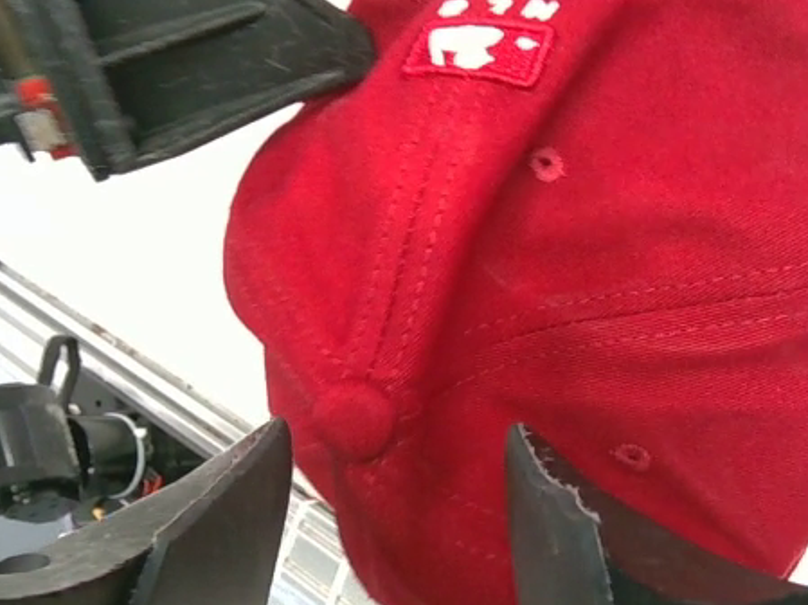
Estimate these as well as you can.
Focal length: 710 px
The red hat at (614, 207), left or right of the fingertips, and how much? Right: 1.8 in.
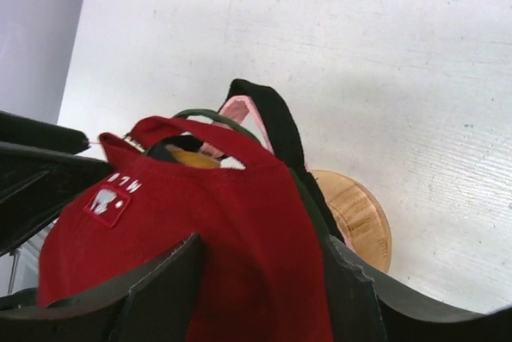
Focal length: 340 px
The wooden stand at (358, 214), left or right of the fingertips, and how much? Right: 3.3 in.
